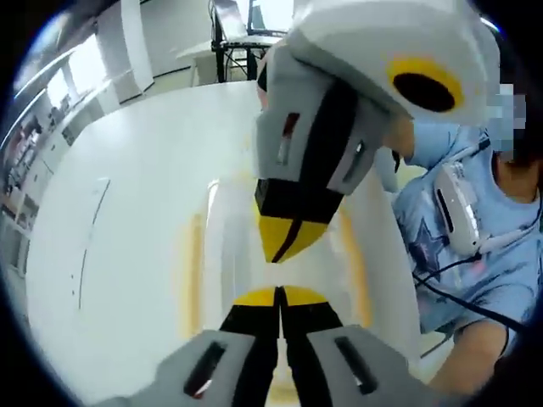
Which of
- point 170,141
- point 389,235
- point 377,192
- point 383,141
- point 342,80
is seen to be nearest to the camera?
point 342,80

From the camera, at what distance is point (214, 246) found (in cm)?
21.5

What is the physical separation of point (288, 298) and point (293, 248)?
3.9 cm

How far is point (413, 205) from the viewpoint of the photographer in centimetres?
28.8

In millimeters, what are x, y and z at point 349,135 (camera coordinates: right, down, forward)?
(41, -37, 88)

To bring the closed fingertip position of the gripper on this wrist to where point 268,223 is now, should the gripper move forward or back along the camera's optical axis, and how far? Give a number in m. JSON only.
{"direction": "back", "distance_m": 0.021}

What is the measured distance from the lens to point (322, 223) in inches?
4.46

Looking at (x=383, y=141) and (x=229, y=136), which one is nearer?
(x=383, y=141)

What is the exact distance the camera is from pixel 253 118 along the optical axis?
37.6 centimetres

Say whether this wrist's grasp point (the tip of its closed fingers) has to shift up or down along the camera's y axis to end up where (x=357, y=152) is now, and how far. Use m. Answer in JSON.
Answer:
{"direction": "up", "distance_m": 0.081}

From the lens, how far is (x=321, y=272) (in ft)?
0.66

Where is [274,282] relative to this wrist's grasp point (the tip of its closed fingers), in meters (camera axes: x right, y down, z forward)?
(0.001, 0.043, 0.069)

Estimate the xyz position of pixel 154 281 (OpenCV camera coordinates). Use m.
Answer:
(-0.160, 0.105, 0.179)

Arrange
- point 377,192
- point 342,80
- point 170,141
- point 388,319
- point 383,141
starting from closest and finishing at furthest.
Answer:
point 342,80 → point 383,141 → point 388,319 → point 377,192 → point 170,141

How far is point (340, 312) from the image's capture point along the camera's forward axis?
17.3 cm

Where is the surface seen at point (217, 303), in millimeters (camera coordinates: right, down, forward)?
(-68, 117, 176)

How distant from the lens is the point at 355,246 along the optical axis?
0.22 m

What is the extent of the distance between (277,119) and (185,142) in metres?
0.33

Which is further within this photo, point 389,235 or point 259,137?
point 389,235

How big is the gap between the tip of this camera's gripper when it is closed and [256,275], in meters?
0.08

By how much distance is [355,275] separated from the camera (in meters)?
0.20

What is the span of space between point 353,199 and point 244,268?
0.620 feet

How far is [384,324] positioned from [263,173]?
0.779ft

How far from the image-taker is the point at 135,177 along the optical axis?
273 mm

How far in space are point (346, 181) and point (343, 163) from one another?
13mm

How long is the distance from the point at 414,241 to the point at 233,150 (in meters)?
0.39

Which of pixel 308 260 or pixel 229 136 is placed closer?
pixel 308 260
